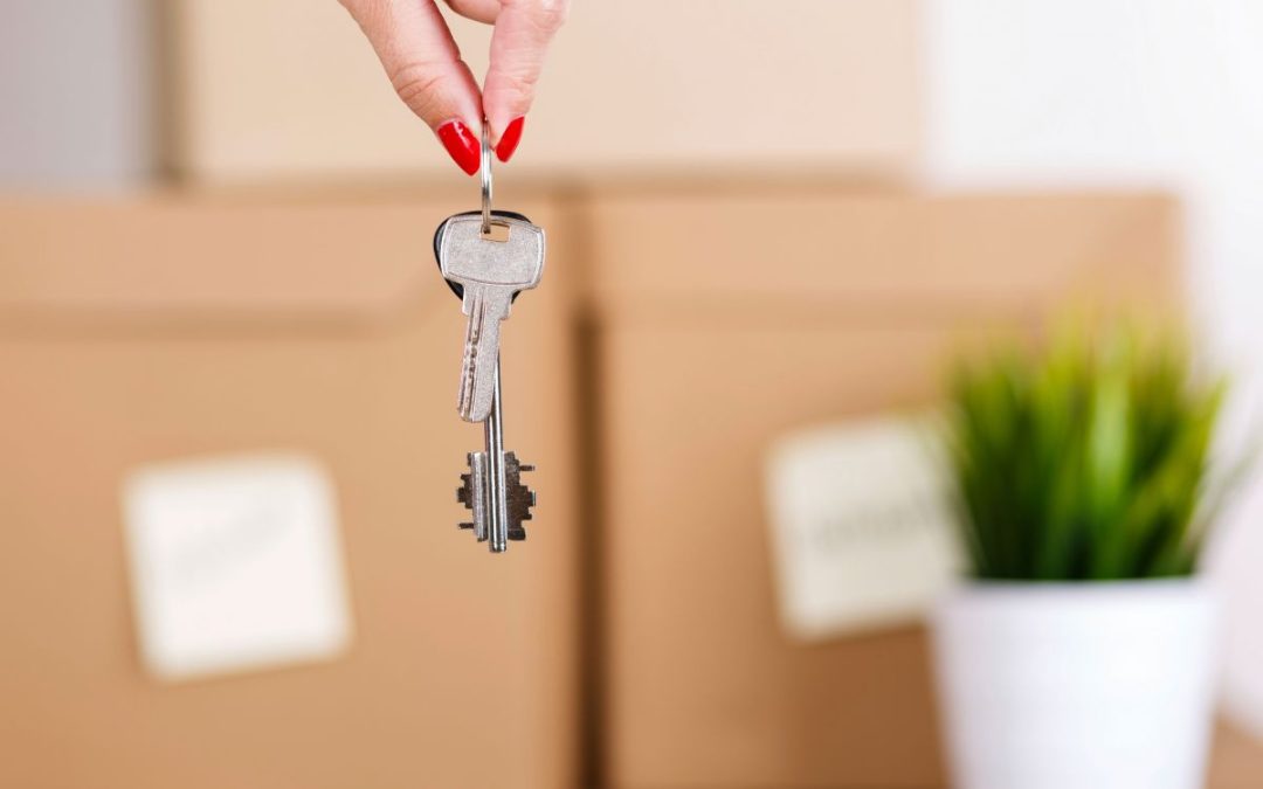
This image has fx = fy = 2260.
Which is larger in absolute terms, the bunch of keys or the metal key ring near (487, 178)?

bunch of keys

Can you see whether the green plant near (1084, 458) or the metal key ring near (487, 178) is farther from the camera?

green plant

Depth reading at the brown cardboard box near (757, 381), in mm? Number only.

902

